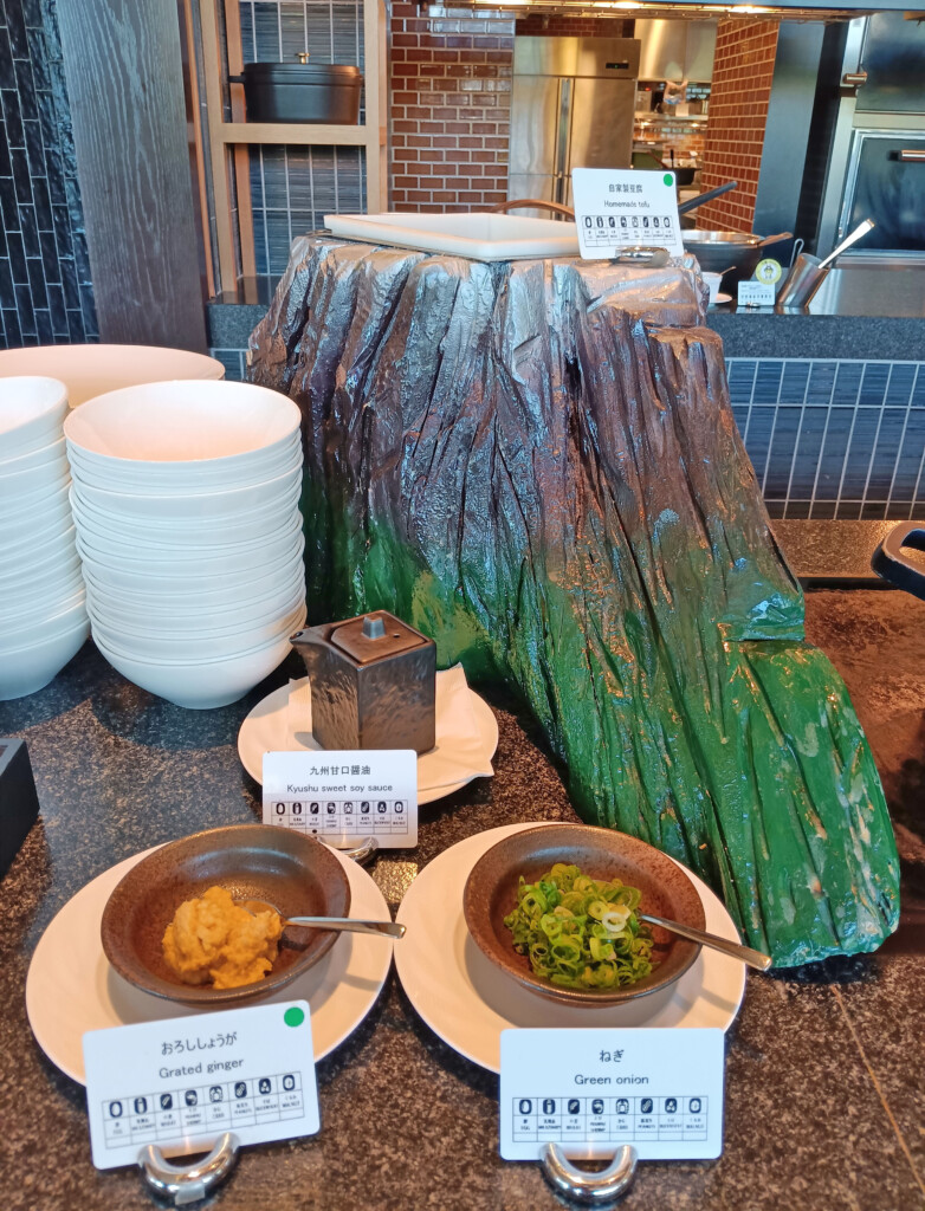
Input: Can you estimate how long the white round plate at pixel (109,999) is? Round it. Tell me briefly.
Output: Roughly 18 cm.
Input: For my lab report, what is the width of the brown ceramic bowl with green onion at pixel (601,868)? Round it. Tell me briefly.
Output: Close to 13 cm.
Input: How long is the label card at pixel (200,1082) at its longest point? Round it. Tell me briefly.
Output: Somewhere around 11 cm.
Input: How long would a straight line from the brown ceramic bowl with grated ginger at pixel (246,878) to the white round plate at pixel (109,999) be? Round it. Answer in a sentence.
Output: I get 9 cm.
Input: Estimate the actual length of the brown ceramic bowl with grated ginger at pixel (246,878). Round it. Answer in a sentence.
Output: That's around 13 cm.
Input: Nearer to camera: the brown and green rock sculpture, or the label card at pixel (200,1082)? Answer in a sentence.
Output: The label card is closer to the camera.
